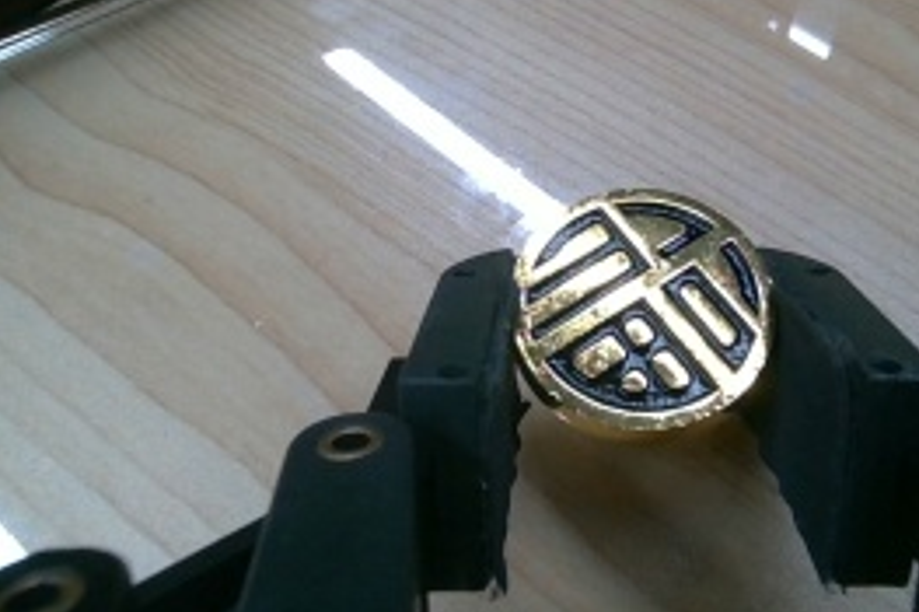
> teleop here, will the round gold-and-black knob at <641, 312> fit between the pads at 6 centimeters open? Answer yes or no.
yes
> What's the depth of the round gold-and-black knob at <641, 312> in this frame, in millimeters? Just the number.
89
